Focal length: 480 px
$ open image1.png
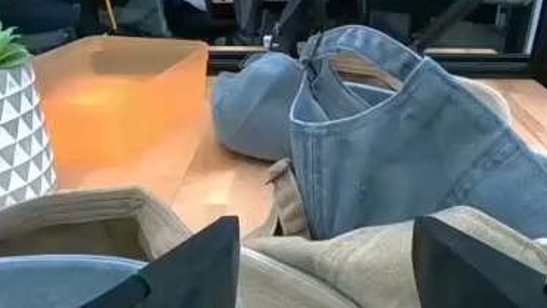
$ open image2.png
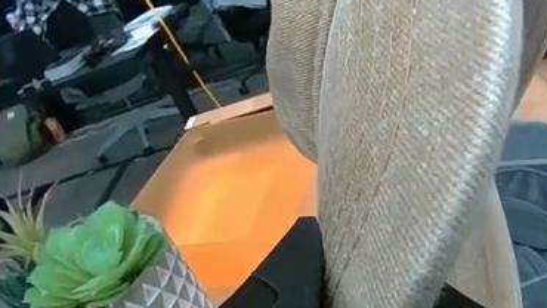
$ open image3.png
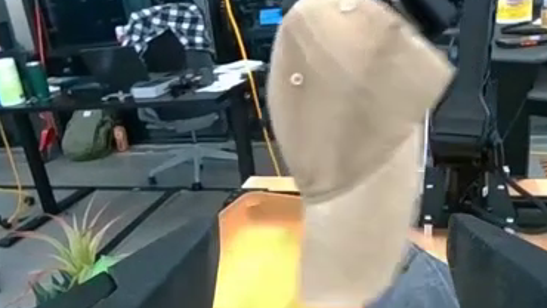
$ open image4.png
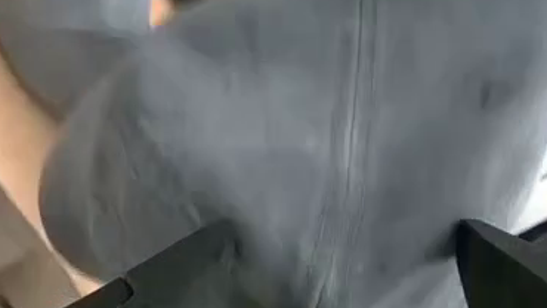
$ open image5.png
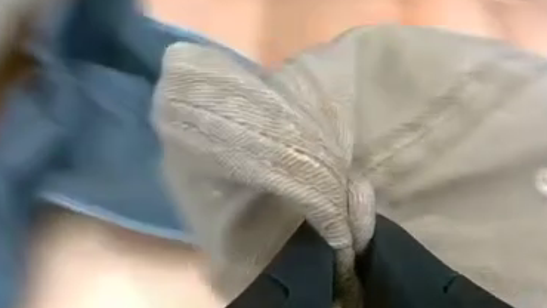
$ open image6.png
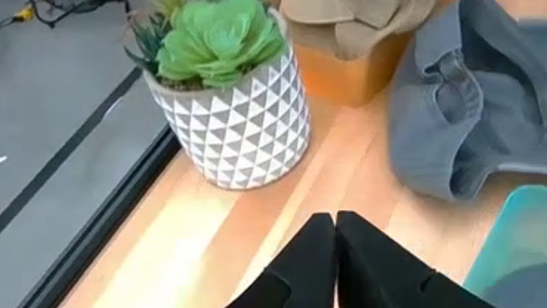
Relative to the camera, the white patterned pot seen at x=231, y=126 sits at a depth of 0.403m.
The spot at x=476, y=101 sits 0.415m from the camera.
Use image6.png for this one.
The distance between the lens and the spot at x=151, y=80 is 0.407m.
